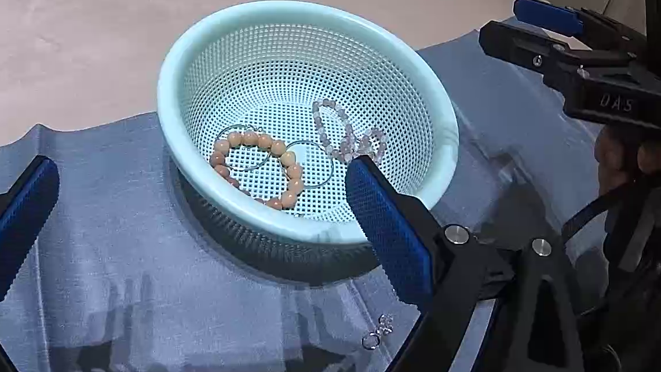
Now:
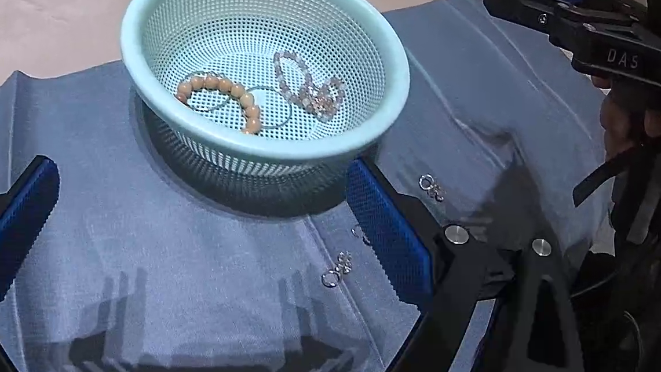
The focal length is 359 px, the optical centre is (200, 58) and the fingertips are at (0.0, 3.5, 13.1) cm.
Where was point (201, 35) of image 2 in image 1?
[237, 84]
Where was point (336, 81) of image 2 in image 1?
[378, 133]
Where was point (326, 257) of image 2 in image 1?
[367, 320]
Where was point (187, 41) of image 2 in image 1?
[223, 92]
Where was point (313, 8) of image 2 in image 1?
[351, 53]
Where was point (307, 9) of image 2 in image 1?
[344, 54]
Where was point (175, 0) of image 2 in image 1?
[211, 50]
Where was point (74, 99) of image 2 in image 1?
[100, 155]
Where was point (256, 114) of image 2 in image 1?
[297, 173]
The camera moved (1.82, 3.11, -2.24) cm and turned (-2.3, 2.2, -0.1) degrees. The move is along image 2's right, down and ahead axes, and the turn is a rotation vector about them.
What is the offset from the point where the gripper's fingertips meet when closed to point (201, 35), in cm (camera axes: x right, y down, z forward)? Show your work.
In image 1: (237, 84)
Lens distortion: small
With the camera's turn undone = (237, 84) rotated by (2.3, -2.2, 0.1) degrees = (223, 70)
Parallax in y = 70 - 35 = 35 px
Pixels from centre = 70 - 58 = 12 px
Depth = (focal length * move down - pixels from centre * move ahead) / parallax = (359 * 3.11 - 12 * (-2.24)) / 35 = (1116.49 - (-26.88)) / 35 = 1143.37 / 35 = 32.7 cm
Right of the camera = (x - centre x) * depth / focal length = (201 - 200) * 32.7 / 359 = 0.1 cm
Down from the camera = (y - centre y) * depth / focal length = (35 - 58) * 32.7 / 359 = -2.1 cm
From the fingertips = (right, down, depth) - fingertips = (0.1, -2.1, 32.7) - (0.0, 3.5, 13.1) = (0.1, -5.6, 19.6) cm
If I closed now, would that point be between the fingertips? no
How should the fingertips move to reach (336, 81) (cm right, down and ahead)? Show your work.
In image 1: (378, 133)
Lens distortion: too large to triangulate
Estimated depth ≈ 30.1 cm
Right of the camera ≈ 12.1 cm
Down from the camera ≈ 2.1 cm
From the fingertips = (right, down, depth) - fingertips = (12.1, 2.1, 30.1) - (0.0, 3.5, 13.1) = (12.1, -1.4, 17.0) cm
If I closed now, would that point be between the fingertips? no
